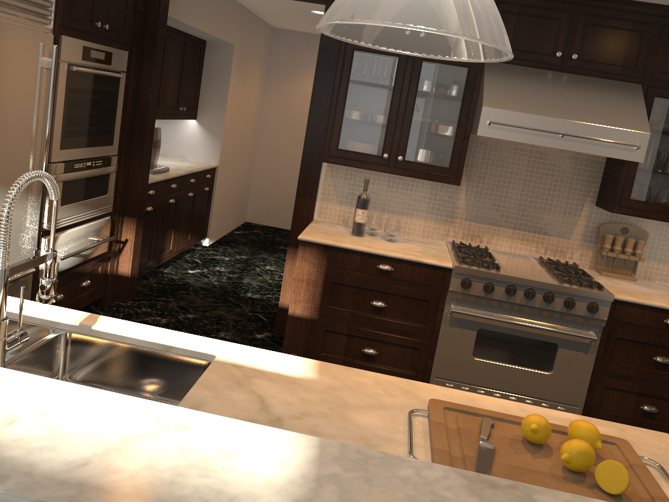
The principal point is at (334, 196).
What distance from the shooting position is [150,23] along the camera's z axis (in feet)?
13.3

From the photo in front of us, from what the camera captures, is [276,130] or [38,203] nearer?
[38,203]

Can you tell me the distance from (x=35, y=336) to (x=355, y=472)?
4.22 ft

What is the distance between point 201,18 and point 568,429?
4.42m

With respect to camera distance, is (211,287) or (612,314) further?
(211,287)

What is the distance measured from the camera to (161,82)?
511cm

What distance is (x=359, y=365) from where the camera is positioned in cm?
356

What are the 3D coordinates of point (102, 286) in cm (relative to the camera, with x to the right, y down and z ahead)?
(-166, 64, 413)

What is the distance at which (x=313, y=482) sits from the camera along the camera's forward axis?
932mm

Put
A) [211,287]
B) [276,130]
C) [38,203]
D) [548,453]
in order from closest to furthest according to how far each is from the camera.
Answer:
[548,453]
[38,203]
[211,287]
[276,130]

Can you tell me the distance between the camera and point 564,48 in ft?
11.4

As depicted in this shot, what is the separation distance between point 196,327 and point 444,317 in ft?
5.92

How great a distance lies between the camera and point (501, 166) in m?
3.90

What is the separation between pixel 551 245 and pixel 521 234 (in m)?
0.22

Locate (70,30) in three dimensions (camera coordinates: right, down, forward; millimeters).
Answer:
(-1469, -925, 3213)

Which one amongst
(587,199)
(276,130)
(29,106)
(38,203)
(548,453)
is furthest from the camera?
(276,130)

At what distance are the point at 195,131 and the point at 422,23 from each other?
5635mm

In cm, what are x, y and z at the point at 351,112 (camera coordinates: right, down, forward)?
(11, -53, 368)

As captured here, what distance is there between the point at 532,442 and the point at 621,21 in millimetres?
2824

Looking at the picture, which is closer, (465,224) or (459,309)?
(459,309)

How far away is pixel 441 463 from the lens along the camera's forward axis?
1.33 meters

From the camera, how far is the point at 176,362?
177 cm

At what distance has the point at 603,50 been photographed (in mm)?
3456
